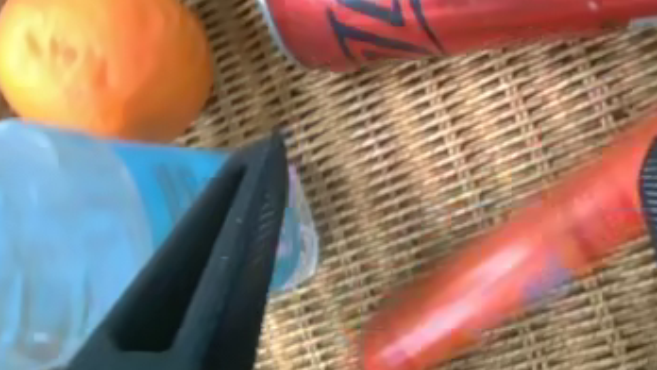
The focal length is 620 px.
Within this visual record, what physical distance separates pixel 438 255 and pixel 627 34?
110mm

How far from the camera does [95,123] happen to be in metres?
0.225

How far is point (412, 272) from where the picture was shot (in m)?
0.245

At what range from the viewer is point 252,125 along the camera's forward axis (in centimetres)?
27.4

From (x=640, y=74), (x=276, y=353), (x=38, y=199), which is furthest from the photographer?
(x=276, y=353)

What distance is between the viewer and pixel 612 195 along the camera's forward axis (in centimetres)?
18.8

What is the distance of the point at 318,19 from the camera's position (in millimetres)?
204

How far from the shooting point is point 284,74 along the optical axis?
269 mm

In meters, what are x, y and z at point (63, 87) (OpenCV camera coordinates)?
(-0.088, -0.033, 0.222)

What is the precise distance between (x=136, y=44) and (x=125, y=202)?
8.6 cm

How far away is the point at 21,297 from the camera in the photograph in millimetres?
137

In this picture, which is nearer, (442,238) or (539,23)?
(539,23)

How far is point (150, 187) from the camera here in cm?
16.7

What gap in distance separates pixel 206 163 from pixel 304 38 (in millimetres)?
53

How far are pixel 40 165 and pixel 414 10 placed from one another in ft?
0.373

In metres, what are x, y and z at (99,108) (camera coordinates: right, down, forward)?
(-0.077, -0.026, 0.224)

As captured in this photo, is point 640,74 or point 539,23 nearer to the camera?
point 539,23

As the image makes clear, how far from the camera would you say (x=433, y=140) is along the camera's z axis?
0.245m

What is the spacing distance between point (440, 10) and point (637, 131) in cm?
8.0

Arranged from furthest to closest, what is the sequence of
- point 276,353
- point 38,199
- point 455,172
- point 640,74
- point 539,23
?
point 276,353 → point 455,172 → point 640,74 → point 539,23 → point 38,199

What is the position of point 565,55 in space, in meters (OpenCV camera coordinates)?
(0.090, -0.049, 0.222)

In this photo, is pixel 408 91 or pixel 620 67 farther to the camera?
pixel 408 91

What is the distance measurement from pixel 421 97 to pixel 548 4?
0.253 ft
